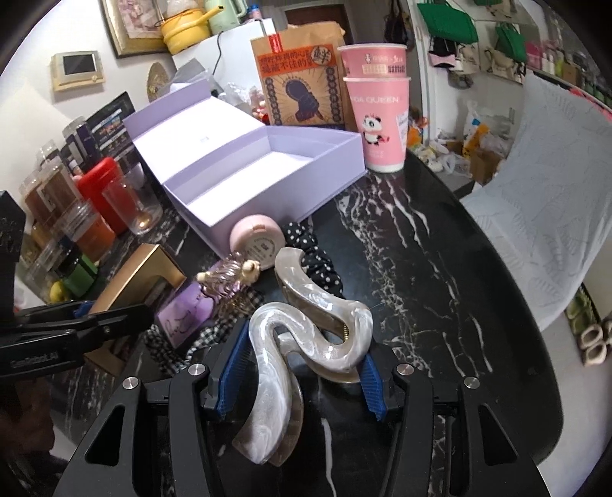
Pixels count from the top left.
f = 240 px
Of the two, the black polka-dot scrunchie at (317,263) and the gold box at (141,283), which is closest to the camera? The gold box, I think.
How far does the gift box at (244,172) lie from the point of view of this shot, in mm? Its depth is about 388 mm.
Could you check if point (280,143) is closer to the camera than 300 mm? no
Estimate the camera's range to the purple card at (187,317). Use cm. Estimated at 18.4 cm.
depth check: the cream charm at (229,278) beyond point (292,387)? yes
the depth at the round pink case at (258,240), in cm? Roughly 19.6 cm from the viewpoint.
